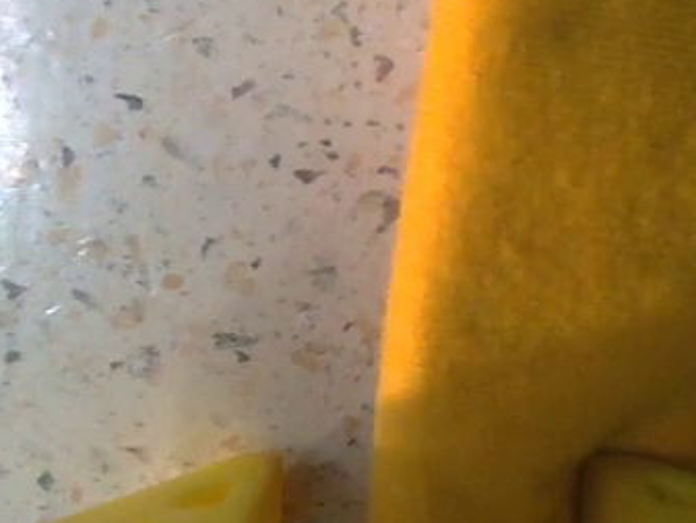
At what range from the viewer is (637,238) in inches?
3.01

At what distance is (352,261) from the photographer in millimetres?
85

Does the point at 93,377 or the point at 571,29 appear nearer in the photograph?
the point at 571,29

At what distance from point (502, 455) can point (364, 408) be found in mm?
16

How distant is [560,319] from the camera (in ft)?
0.261

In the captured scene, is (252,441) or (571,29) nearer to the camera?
(571,29)

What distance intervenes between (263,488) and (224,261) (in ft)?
0.076

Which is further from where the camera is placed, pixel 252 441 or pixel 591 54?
pixel 252 441

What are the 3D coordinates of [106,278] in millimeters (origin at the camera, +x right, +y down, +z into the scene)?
(-25, 2, 88)

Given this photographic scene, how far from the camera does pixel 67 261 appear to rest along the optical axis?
8.7 cm

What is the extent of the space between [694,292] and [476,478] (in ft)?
0.099

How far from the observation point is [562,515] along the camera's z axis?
0.303 ft

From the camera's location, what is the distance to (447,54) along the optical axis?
0.243ft

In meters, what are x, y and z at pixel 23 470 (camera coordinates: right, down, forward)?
(-0.037, 0.023, 0.098)

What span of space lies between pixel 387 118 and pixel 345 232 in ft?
0.042

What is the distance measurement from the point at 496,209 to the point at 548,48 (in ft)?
0.053

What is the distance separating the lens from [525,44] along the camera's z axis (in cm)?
7.2

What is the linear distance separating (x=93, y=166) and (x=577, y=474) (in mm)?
61

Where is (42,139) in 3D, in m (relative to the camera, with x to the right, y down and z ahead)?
(-0.030, -0.012, 0.083)

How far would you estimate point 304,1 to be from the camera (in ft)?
0.249

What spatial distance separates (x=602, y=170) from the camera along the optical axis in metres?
0.075
